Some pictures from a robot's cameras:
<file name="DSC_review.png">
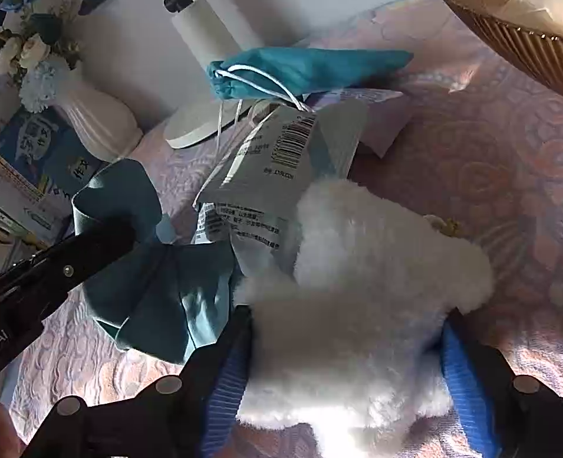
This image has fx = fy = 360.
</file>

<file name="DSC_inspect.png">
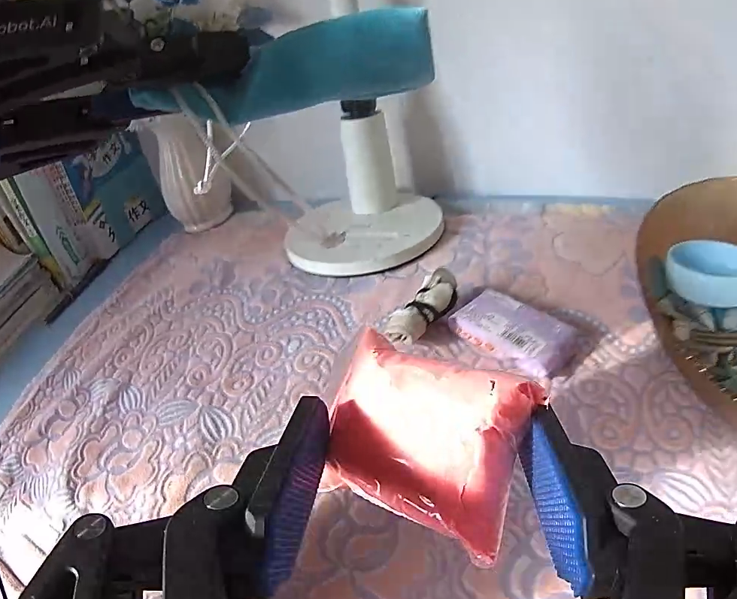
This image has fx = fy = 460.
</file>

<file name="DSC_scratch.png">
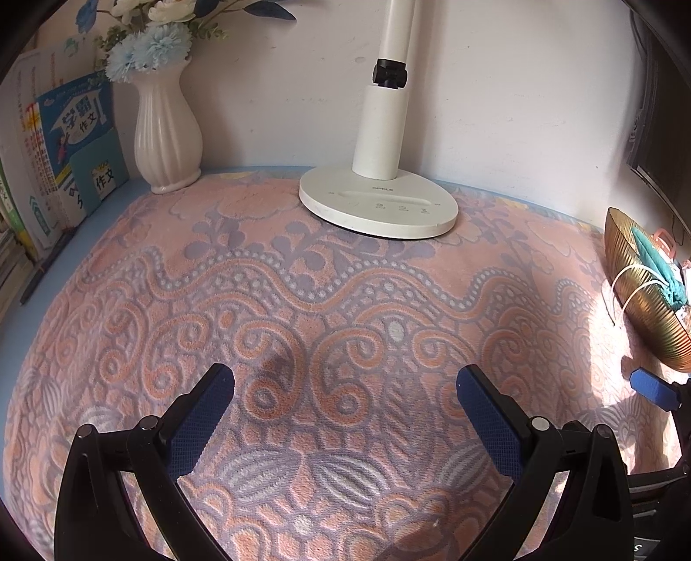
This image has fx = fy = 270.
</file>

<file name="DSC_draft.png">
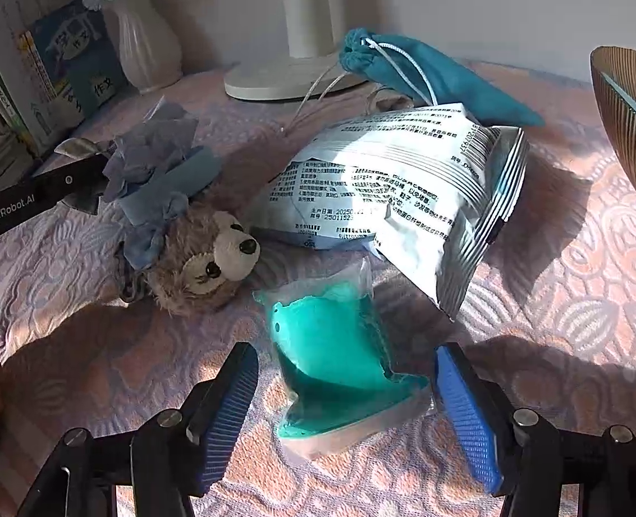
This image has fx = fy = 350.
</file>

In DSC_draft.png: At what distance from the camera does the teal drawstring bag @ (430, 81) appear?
I'd say 16.7 centimetres.
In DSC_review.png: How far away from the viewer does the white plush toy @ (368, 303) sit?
That's 10.3 centimetres.
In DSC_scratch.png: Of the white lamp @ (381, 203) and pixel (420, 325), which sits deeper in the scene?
The white lamp @ (381, 203).
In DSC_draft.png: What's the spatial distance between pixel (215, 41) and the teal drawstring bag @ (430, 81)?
approx 40.4 centimetres
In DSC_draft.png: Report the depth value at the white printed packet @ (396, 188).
11.8 centimetres from the camera.
